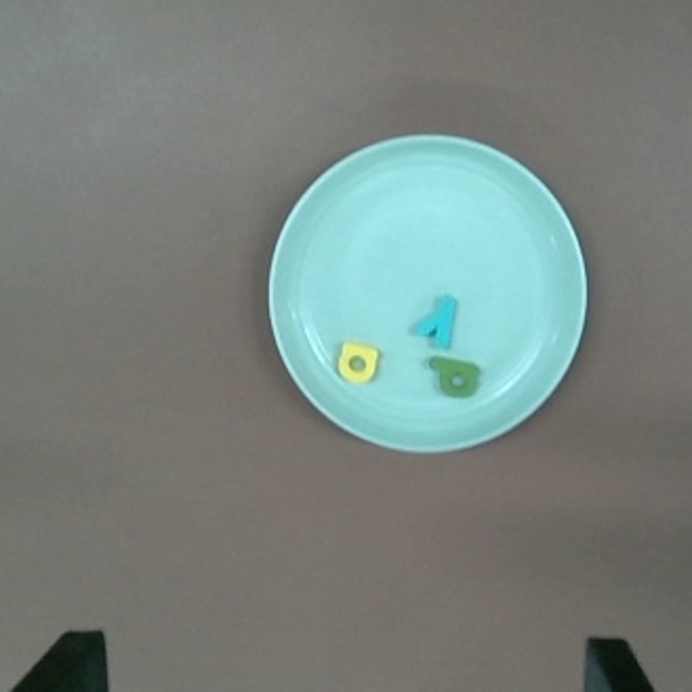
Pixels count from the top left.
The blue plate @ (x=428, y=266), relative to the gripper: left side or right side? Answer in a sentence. From the hand's current position, the blue plate is to the right.
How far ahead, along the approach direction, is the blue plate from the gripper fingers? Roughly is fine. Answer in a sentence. The forward distance from the fingertips along the tool axis to the blue plate is 15 inches.
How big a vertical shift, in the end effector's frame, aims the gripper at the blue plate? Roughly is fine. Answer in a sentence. Looking through the wrist camera, the vertical separation between the gripper's forward line and the blue plate is 3 inches up.
